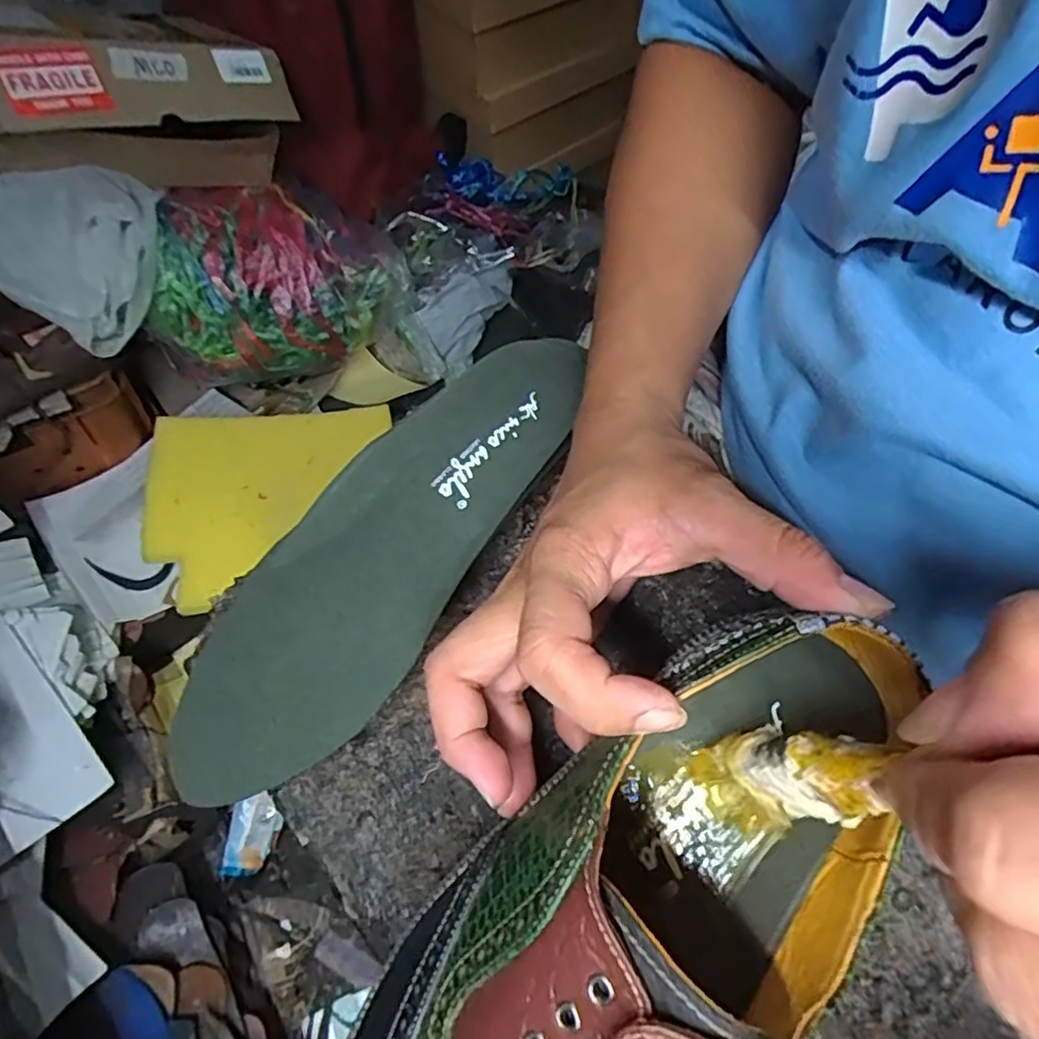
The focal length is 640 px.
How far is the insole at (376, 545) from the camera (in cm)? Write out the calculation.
Edges: (564, 339), (180, 799)
True size ≈ 29.0 cm
Size in pixels = sqrt((564 - 180)^2 + (799 - 339)^2) = 599 px
Depth = focal length * true size / size in pixels = 640 * 29.0 / 599 = 31.0 cm
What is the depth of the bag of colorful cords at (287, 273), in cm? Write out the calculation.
Edges: (154, 281), (396, 281)
True size ≈ 28.5 cm
Size in pixels = 396 - 154 = 242 px
Depth = focal length * true size / size in pixels = 640 * 28.5 / 242 = 75.4 cm
